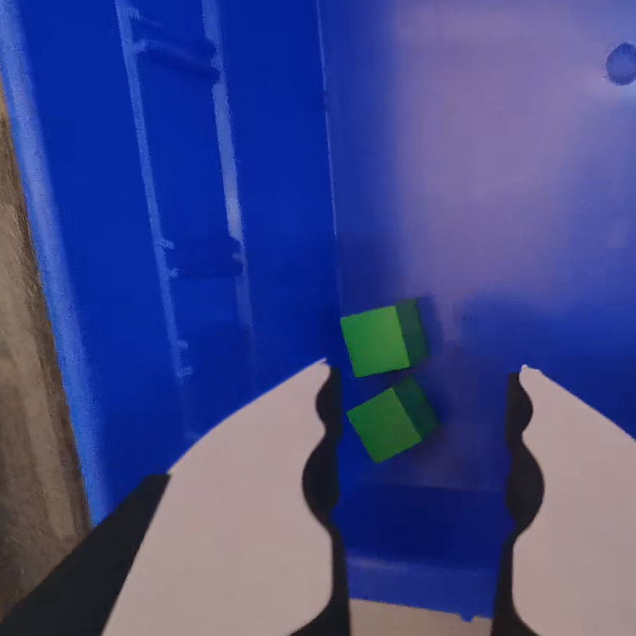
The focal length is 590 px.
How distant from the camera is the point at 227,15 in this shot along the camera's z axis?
0.557ft

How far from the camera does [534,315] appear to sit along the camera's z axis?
18.1cm

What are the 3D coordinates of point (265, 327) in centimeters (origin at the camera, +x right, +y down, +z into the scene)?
(-1.3, 0.5, 17.8)

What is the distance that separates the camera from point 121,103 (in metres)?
0.14

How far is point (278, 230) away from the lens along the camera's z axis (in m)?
0.18

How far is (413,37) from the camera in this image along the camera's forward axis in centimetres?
19.1

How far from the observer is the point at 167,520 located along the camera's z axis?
8.6 cm

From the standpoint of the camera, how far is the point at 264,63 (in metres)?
0.18

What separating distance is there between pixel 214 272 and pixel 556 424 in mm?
97

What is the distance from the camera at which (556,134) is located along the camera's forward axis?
0.17m

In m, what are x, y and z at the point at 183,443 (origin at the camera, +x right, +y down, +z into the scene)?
(-0.032, 0.033, 0.151)

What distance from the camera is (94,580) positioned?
7.7 cm

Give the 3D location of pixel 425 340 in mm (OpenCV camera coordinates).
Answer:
(38, 9, 198)
